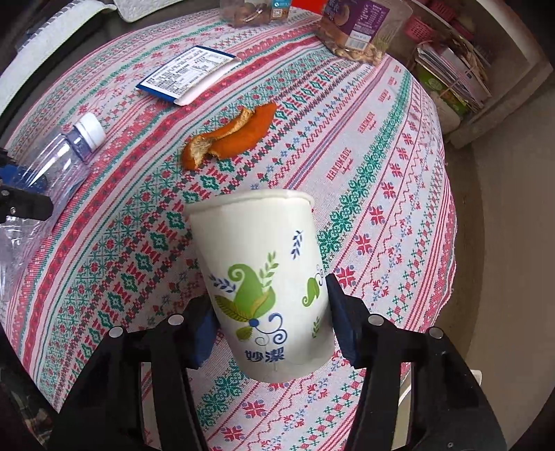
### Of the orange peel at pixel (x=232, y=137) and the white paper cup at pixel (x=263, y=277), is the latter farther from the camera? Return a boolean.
False

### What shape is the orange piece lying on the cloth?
Curved, like an arc

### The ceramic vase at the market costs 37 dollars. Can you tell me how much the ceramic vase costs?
The ceramic vase costs 37 dollars.

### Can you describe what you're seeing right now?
I see a white cup with a green and blue plant design between black gripper fingers, above a table with a patterned cloth, a clear bottle, a flat packet and some orange peel.

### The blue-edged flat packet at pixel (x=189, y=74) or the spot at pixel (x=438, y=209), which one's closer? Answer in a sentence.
The nearer one is the blue-edged flat packet at pixel (x=189, y=74).

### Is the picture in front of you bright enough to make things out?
Yes, the scene is lit well enough to see the objects and patterns clearly.

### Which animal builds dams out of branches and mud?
The beaver

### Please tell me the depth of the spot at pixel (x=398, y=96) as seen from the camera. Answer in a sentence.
I'd estimate 22 cm.

